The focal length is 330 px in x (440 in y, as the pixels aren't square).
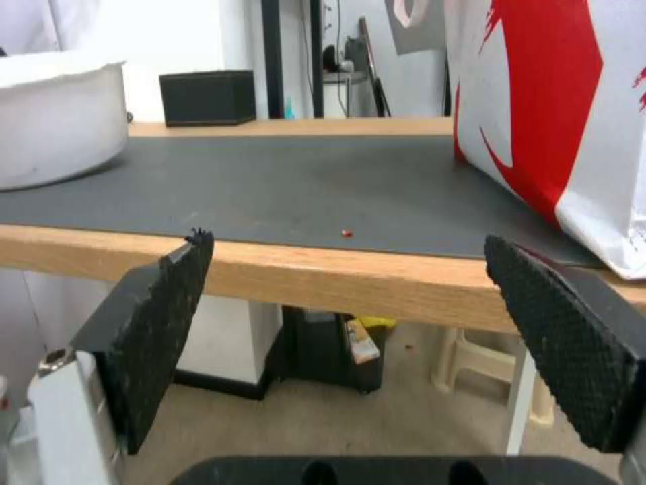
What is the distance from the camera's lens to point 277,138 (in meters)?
0.61

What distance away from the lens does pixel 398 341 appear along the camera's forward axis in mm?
1462

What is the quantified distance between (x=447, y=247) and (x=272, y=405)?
43.05 inches

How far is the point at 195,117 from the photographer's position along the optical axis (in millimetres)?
812

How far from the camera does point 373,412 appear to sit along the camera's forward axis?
115.8 cm

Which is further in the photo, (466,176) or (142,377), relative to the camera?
(466,176)

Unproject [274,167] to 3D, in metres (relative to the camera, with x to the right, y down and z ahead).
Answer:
(-0.068, -0.074, 0.437)

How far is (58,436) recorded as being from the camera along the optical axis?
2.38 inches

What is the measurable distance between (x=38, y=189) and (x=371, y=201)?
42.0 centimetres

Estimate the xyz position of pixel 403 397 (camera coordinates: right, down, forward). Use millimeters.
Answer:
(286, 430, 1213)

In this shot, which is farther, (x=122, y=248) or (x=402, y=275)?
(x=122, y=248)

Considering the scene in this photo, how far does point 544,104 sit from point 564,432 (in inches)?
48.28

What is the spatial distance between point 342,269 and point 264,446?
99.3 cm

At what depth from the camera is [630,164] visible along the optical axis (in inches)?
6.74

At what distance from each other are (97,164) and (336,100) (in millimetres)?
1636

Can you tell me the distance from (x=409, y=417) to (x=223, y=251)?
107.0 cm

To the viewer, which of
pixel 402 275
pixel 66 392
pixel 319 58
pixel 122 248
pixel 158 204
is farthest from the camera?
pixel 319 58

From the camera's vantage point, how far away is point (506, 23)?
0.707 feet

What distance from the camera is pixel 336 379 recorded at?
47.76 inches

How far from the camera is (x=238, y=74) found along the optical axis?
2.588ft

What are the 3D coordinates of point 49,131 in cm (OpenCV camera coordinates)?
(-35.0, -10.4, 41.2)

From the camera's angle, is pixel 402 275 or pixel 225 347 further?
pixel 225 347

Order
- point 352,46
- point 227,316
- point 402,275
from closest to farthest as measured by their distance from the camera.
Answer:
1. point 402,275
2. point 227,316
3. point 352,46
